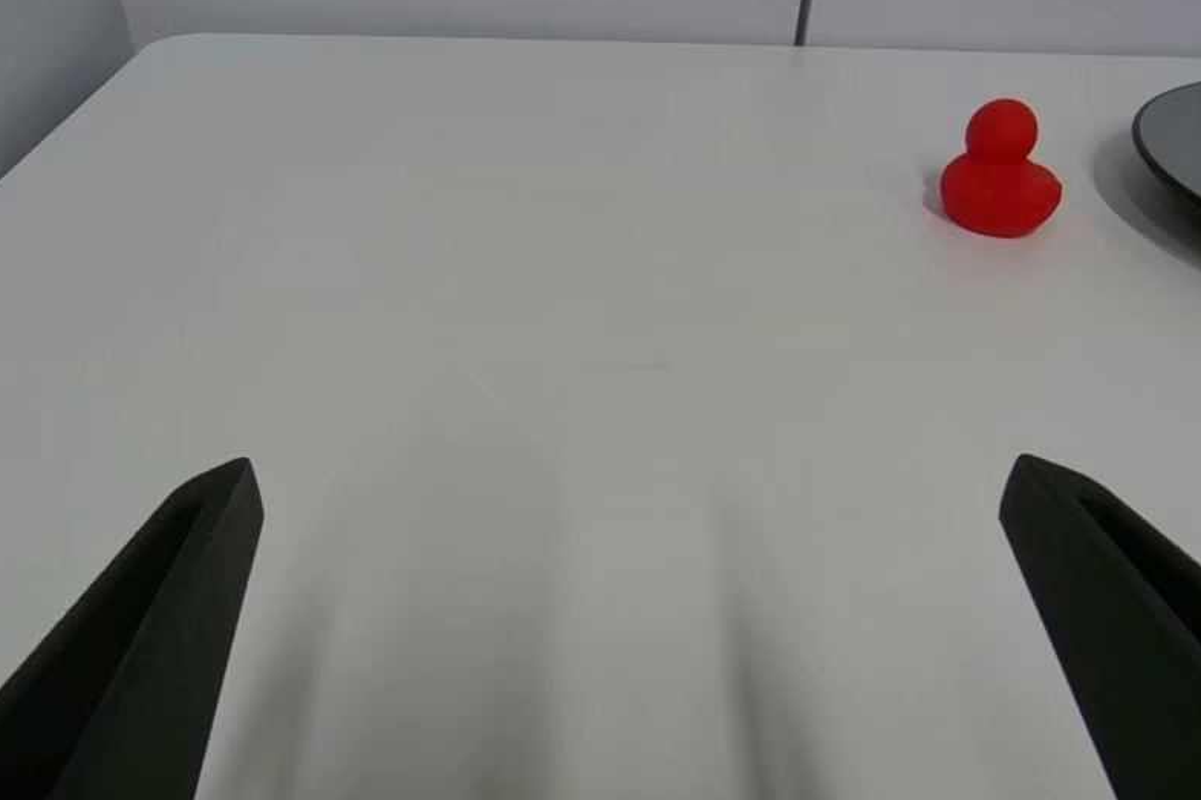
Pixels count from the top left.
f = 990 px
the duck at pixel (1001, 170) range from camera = 0.382 m
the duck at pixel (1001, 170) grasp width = 0.041 m
